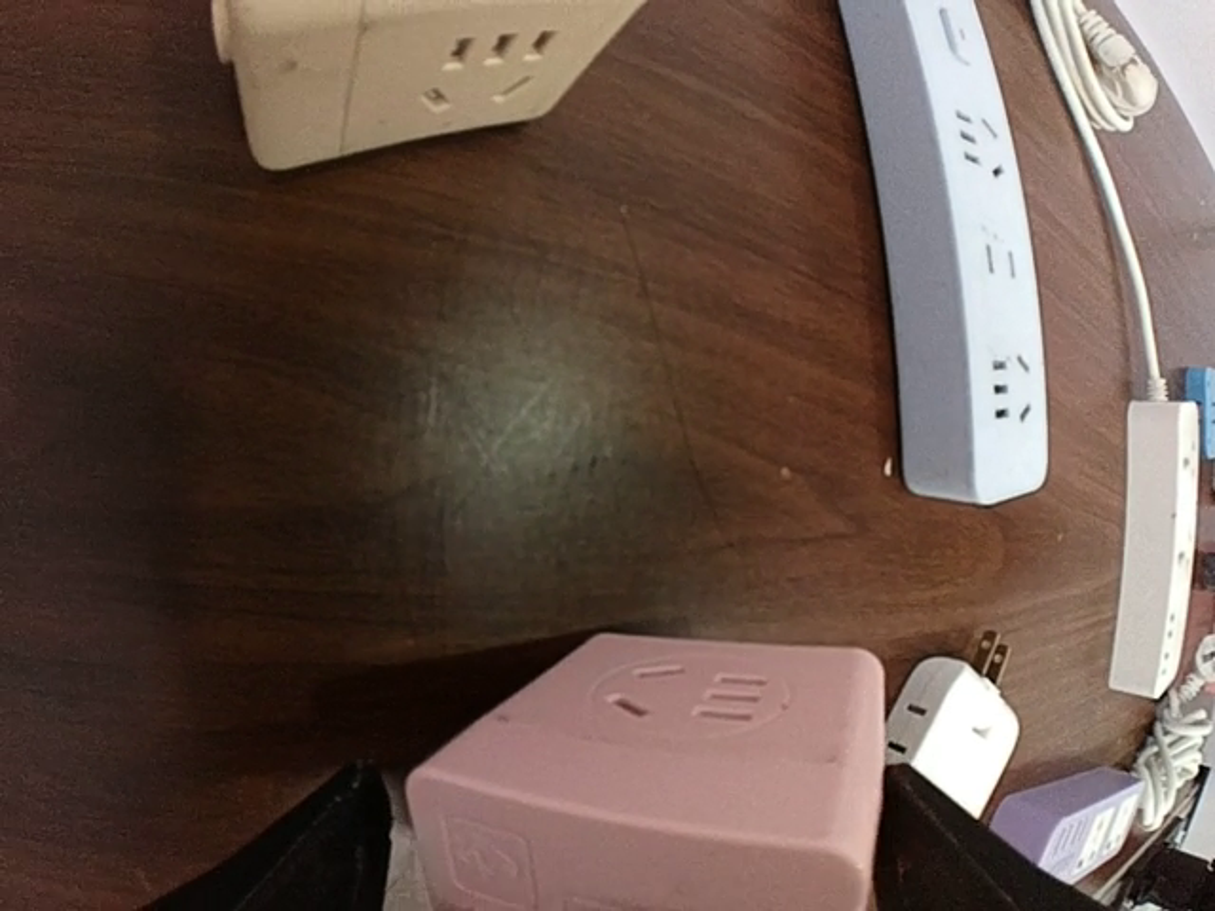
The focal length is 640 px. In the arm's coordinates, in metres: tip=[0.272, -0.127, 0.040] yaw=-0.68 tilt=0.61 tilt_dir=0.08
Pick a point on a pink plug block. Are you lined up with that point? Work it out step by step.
Pink plug block: at (665, 773)
Going straight down, the gripper lands at: (552, 724)
Offset right in the picture ≈ -0.005 m (measured parallel to the ground, though from here the point appears right of the landing spot)
Offset up in the picture ≈ 0.015 m (measured parallel to the ground, though from here the point appears below the landing spot)
Picture right, in the arm's axes = (cos(yaw), sin(yaw)) = (cos(-0.68), sin(-0.68)) = (0.778, -0.629)
Picture up, in the arm's axes = (-sin(yaw), cos(yaw)) = (0.629, 0.778)
Move = offset right × picture right + offset up × picture up = -0.005 × (0.778, -0.629) + 0.015 × (0.629, 0.778) = (0.006, 0.015) m
New position = tip + move = (0.272, -0.127) + (0.006, 0.015) = (0.278, -0.112) m
Length of the move = √(0.006² + 0.015²) = 0.016 m
Lined up (within 0.02 m)? 0.016 < 0.02, so yes
